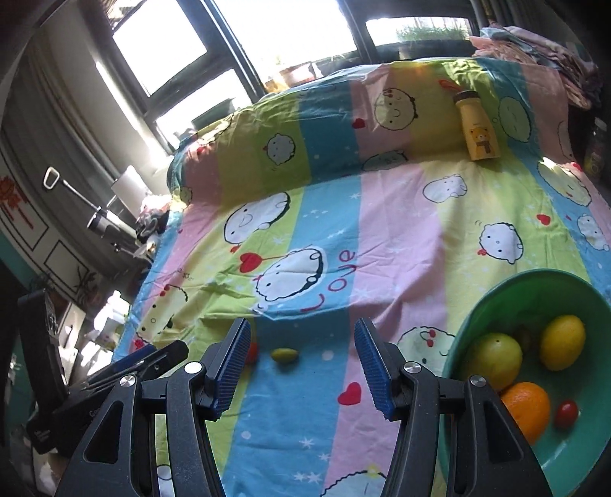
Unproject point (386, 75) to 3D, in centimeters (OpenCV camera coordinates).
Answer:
(16.5, -37.2, 34.1)

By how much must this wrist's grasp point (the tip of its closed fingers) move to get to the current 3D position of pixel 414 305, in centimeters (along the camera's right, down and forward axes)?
(11.0, 0.8, 8.7)

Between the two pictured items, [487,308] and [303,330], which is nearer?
[487,308]

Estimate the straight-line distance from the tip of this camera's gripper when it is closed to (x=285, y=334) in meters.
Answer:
0.150

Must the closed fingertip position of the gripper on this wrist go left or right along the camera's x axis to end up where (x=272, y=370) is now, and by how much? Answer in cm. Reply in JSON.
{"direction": "left", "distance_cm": 3.8}

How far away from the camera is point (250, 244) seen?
0.413 metres

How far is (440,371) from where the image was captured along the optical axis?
0.175 metres

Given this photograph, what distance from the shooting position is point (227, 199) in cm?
58.1

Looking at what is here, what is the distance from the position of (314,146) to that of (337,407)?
0.494m

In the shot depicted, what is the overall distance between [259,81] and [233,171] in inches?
28.58

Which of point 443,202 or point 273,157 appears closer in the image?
point 443,202

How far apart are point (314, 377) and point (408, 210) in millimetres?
265

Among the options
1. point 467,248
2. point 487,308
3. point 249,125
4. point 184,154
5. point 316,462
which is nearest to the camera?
point 487,308

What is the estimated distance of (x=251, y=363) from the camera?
277mm

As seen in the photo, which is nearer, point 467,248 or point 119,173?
point 467,248

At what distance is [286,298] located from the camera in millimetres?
293

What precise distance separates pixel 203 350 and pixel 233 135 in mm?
503

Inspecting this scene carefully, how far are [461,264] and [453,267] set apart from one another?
0.013 meters

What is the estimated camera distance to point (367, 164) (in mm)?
469

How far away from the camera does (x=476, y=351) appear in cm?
14.3

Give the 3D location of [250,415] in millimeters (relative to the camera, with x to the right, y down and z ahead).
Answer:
(-62, 179, 228)

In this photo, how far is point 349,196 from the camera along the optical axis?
40.8 cm

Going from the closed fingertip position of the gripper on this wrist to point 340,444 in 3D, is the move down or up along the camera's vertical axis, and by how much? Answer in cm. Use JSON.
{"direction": "down", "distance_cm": 13.7}

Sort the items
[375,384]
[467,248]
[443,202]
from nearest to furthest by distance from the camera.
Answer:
[375,384] < [467,248] < [443,202]

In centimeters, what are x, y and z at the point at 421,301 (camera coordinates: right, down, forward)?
(12.2, 4.1, 22.0)

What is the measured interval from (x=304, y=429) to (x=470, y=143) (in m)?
0.517

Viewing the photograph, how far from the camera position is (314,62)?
2.845 feet
